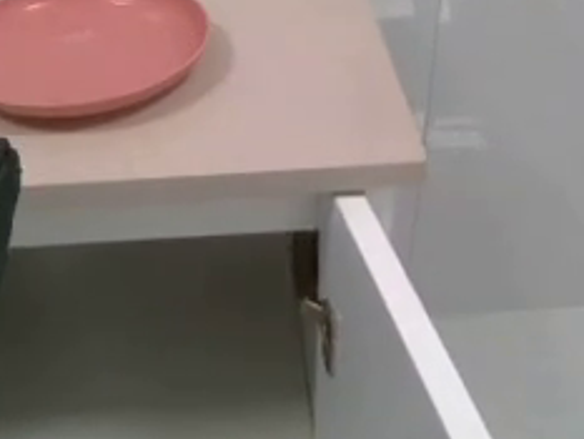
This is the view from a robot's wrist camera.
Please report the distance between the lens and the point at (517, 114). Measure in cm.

116.0 cm

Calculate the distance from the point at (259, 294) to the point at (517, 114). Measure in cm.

53.1 cm

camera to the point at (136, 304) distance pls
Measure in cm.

82.6 cm

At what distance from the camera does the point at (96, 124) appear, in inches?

18.3 in

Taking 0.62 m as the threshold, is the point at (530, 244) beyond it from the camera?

yes

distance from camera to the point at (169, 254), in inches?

34.4 in

